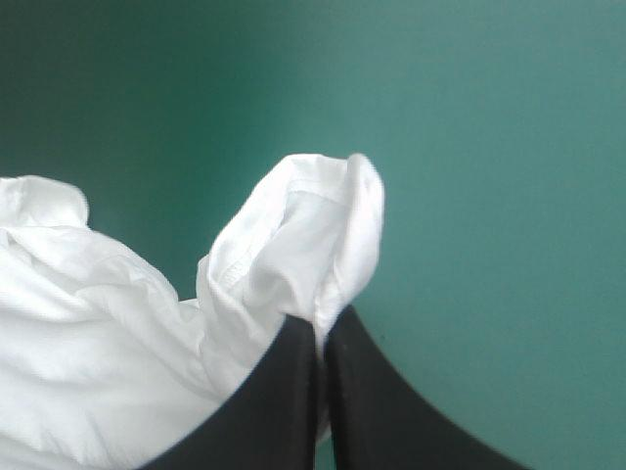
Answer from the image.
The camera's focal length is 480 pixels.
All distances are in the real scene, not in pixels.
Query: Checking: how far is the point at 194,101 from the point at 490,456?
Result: It comes to 490 millimetres.
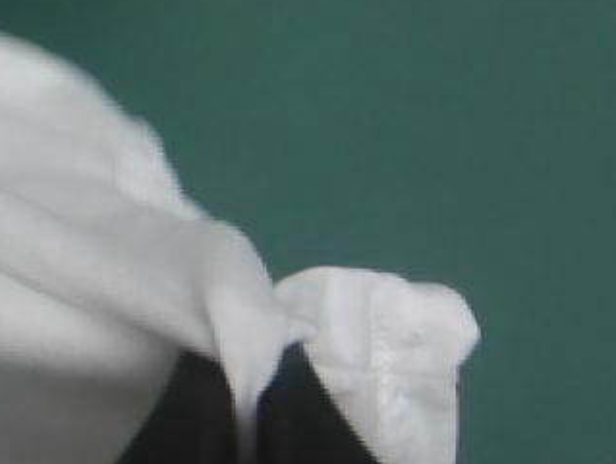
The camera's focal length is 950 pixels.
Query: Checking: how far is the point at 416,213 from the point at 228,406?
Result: It comes to 284 millimetres.
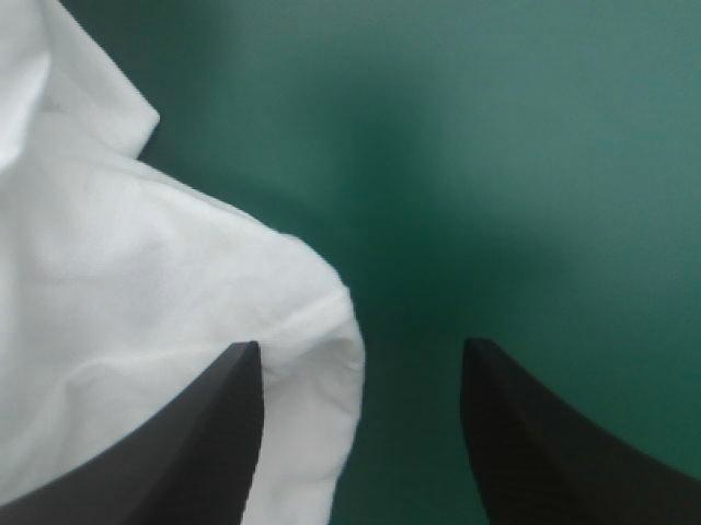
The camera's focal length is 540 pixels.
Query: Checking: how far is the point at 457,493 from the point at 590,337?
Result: It comes to 58 millimetres.
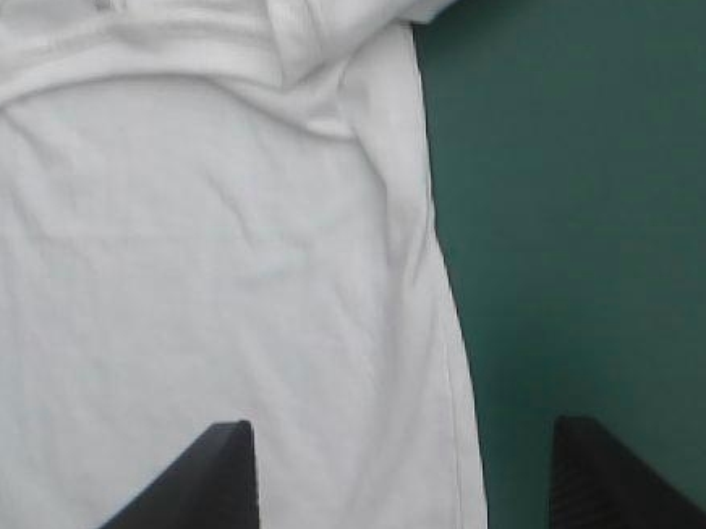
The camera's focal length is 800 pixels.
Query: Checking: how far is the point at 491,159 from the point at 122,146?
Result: It comes to 165 millimetres.
